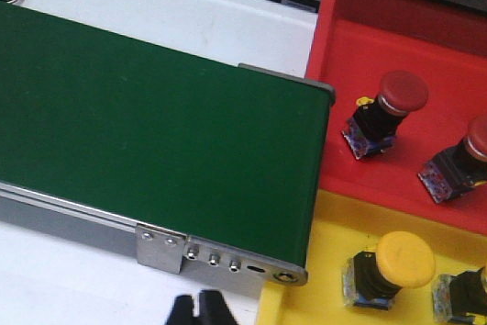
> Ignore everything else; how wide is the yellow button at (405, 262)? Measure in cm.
roughly 3.6 centimetres
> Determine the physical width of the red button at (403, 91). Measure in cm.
3.6 centimetres or so.
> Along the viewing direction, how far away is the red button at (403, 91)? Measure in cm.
I'd say 34.4 centimetres.
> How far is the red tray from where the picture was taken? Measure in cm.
I'd say 47.8 centimetres.
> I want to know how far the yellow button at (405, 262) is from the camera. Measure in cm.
Around 28.4 centimetres.
